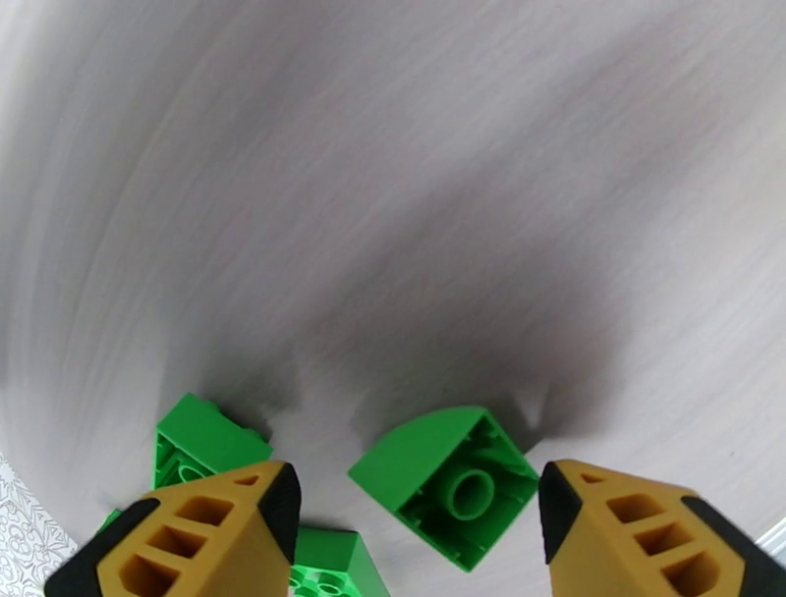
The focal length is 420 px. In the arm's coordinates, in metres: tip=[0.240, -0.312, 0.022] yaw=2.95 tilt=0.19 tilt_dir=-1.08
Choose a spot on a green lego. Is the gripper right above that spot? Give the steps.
Green lego: at (448, 473)
Spot straight below the gripper: (417, 491)
Offset right in the image ≈ 0.007 m
Offset up in the image ≈ 0.010 m
Image right, in the arm's axes = (cos(yaw), sin(yaw)) = (cos(2.95), sin(2.95)) = (-0.982, 0.190)
Image up, in the arm's axes = (-sin(yaw), cos(yaw)) = (-0.190, -0.982)
Move = offset right × image right + offset up × image up = 0.007 × (-0.982, 0.190) + 0.010 × (-0.190, -0.982) = (-0.009, -0.008) m
New position = tip + move = (0.240, -0.312) + (-0.009, -0.008) = (0.231, -0.320) m
Distance to move = √((-0.009)² + (-0.008)²) = 0.012 m
Lined up (within 0.02 m)? 0.012 < 0.02, so yes
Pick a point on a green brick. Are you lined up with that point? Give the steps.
Green brick: at (200, 444)
Spot straight below the gripper: (417, 491)
Offset right in the image ≈ -0.059 m
Offset up in the image ≈ 0.004 m
Image right, in the arm's axes = (cos(yaw), sin(yaw)) = (cos(2.95), sin(2.95)) = (-0.982, 0.190)
Image up, in the arm's axes = (-sin(yaw), cos(yaw)) = (-0.190, -0.982)
Move = offset right × image right + offset up × image up = -0.059 × (-0.982, 0.190) + 0.004 × (-0.190, -0.982) = (0.057, -0.015) m
New position = tip + move = (0.240, -0.312) + (0.057, -0.015) = (0.297, -0.327) m
Distance to move = √(0.057² + (-0.015)²) = 0.059 m
Lined up (within 0.02 m)? 0.059 ≥ 0.02, so no
